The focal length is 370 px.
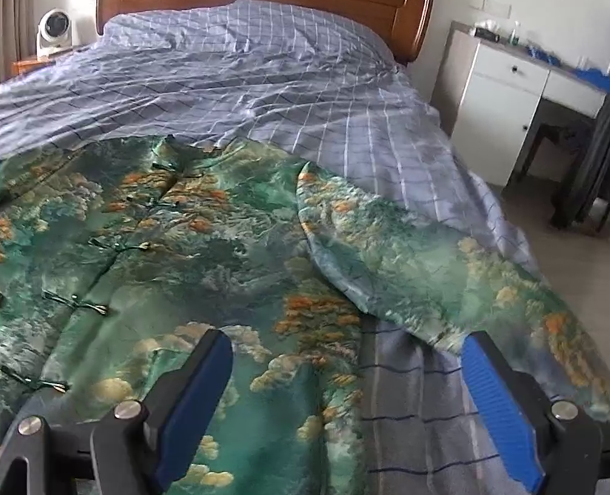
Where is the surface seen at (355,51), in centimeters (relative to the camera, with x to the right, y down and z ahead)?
(19.3, -81.3, 138.2)

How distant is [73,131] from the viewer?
2.017 ft

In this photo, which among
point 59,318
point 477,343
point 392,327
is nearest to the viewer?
point 477,343

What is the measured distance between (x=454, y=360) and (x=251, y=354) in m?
0.198

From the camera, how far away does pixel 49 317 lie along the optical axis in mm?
286

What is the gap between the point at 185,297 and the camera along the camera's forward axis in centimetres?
33.6

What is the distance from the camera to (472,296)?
35.9 cm

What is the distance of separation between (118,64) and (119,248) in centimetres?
105.9

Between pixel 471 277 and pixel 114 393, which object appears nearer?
pixel 114 393

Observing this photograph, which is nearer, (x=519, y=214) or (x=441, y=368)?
(x=441, y=368)

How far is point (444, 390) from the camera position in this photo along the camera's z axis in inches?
11.99

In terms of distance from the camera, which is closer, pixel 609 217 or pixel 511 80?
pixel 511 80

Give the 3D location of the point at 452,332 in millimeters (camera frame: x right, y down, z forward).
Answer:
(137, 82, 326)

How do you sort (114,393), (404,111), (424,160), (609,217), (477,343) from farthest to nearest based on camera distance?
(609,217), (404,111), (424,160), (114,393), (477,343)

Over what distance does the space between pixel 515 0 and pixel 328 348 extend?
2244 mm

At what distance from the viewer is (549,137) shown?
5.632 ft

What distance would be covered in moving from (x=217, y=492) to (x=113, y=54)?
1.515 m

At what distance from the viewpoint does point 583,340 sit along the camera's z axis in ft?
1.013

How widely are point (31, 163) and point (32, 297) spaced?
30.4 cm

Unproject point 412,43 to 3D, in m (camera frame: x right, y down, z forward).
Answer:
(0.533, -1.047, 1.644)

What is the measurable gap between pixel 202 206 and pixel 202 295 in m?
0.154

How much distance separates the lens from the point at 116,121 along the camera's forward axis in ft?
2.280

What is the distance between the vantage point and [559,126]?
169.2 centimetres
